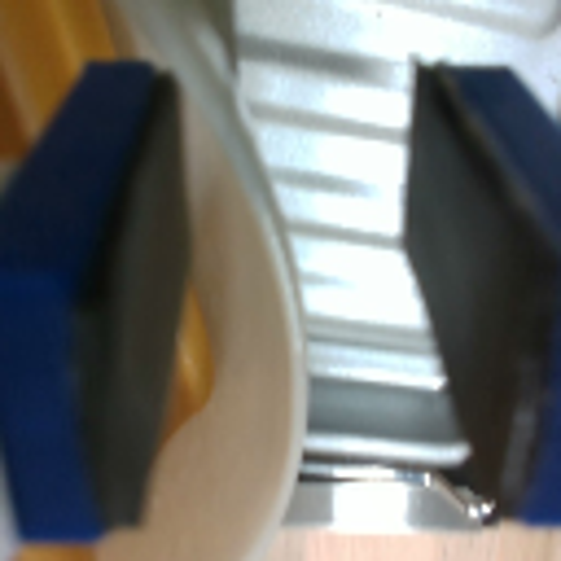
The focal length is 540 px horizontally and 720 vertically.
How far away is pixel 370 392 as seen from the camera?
239 mm

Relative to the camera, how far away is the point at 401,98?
0.638 ft

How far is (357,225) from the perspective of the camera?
0.696ft

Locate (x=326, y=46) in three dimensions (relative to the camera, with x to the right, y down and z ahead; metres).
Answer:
(0.016, -0.060, 0.188)

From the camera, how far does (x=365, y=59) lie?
19.0 centimetres

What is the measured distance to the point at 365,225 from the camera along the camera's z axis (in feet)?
0.695

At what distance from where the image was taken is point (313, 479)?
25.5 centimetres

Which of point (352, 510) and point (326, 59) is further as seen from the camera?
point (352, 510)

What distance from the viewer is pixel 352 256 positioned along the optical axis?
8.53 inches

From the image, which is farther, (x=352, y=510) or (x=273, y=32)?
(x=352, y=510)

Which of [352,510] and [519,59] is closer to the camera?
[519,59]

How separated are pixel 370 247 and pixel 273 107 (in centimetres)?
5.7

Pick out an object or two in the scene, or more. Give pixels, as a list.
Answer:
- bowl (247, 330)

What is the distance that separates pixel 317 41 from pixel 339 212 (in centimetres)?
4.9

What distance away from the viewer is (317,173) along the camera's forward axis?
20.5cm

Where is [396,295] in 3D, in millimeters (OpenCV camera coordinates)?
(47, 5, 223)

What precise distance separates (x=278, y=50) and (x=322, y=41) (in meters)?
0.015

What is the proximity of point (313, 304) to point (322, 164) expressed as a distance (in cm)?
4.6
